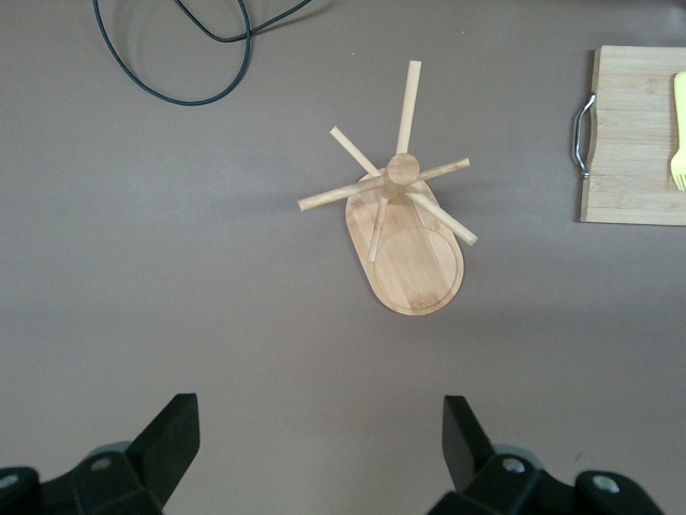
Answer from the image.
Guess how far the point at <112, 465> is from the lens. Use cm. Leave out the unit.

10.4

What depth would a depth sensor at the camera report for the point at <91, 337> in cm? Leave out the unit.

62.7

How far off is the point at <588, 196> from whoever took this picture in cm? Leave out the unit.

57.9

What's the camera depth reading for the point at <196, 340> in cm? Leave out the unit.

62.5

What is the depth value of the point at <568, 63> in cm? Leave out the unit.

57.8

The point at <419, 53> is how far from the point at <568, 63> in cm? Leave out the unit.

21.0

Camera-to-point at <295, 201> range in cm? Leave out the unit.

60.3

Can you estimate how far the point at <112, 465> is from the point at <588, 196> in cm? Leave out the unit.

63.6

